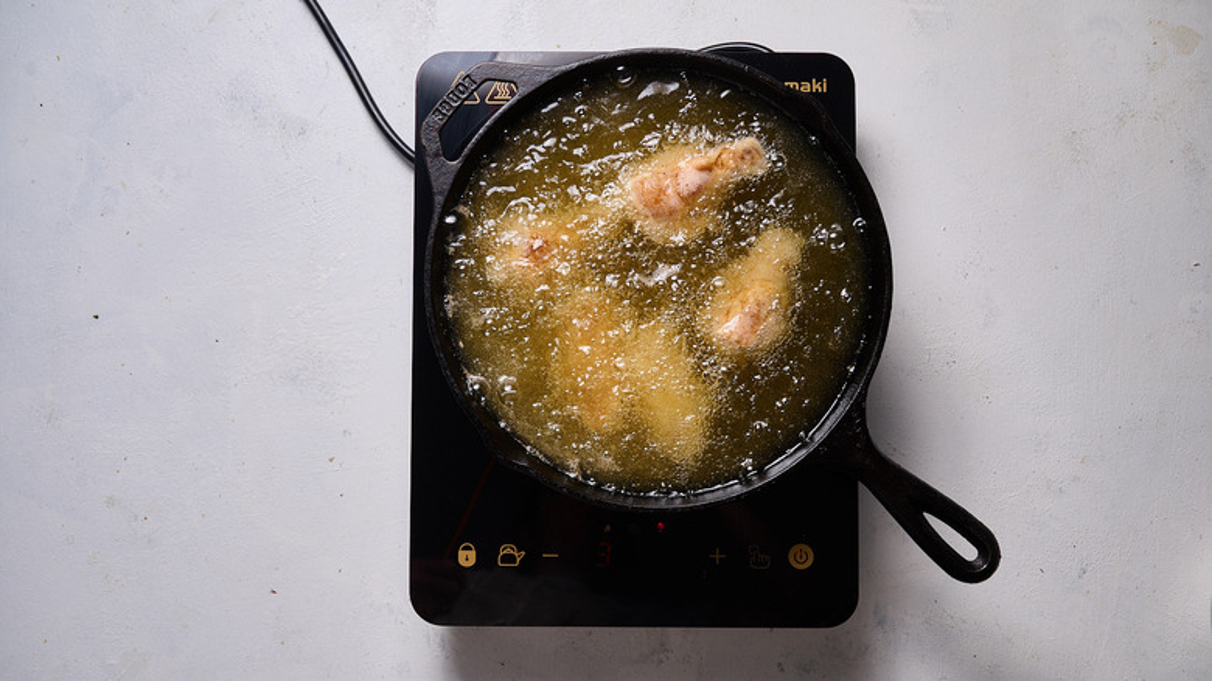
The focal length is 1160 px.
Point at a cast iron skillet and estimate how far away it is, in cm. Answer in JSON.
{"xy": [849, 405], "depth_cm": 67.9}
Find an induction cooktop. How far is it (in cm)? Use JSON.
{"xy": [574, 538], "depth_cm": 77.3}
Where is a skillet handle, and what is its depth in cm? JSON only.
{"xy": [922, 506], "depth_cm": 69.0}
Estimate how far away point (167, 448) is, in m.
0.833
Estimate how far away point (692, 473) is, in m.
0.712
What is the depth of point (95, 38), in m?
0.848
